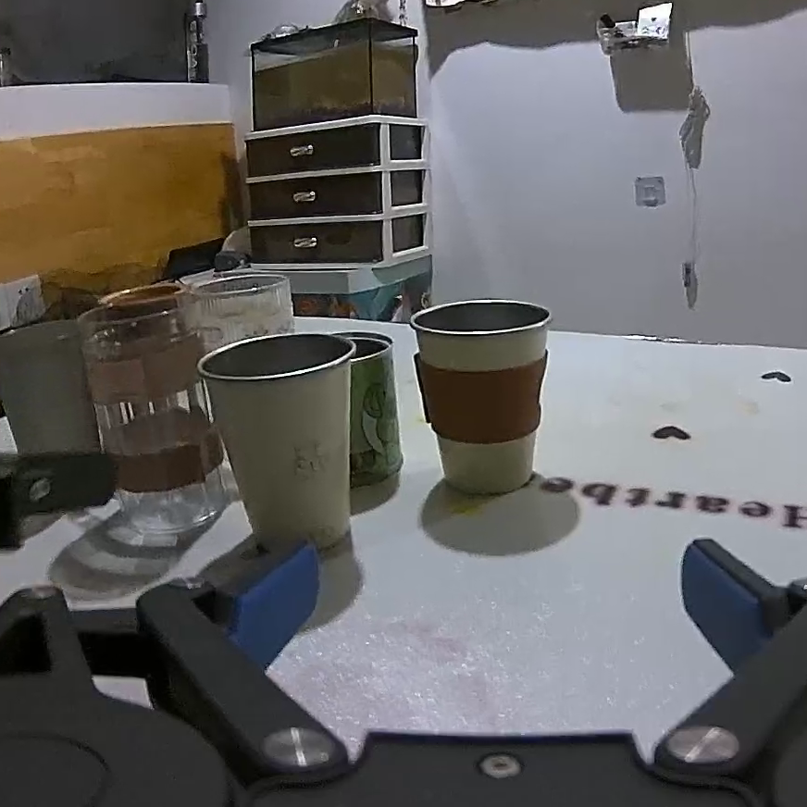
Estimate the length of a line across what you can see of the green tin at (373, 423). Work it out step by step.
Actual size ≈ 10.1 cm
Opposite edges: (368, 333), (377, 483)
Size in pixels = √((377 − 368)² + (483 − 333)²) = 150 px
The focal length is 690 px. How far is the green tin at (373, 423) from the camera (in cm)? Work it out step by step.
Depth = focal length × actual size / size in pixels = 690 × 10.1 / 150 = 46.5 cm
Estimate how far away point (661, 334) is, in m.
1.340
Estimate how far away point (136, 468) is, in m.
0.356
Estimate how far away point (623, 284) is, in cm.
134.3
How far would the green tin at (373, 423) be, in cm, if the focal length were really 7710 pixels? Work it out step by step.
Depth = focal length × actual size / size in pixels = 7710 × 10.1 / 150 = 519.1 cm
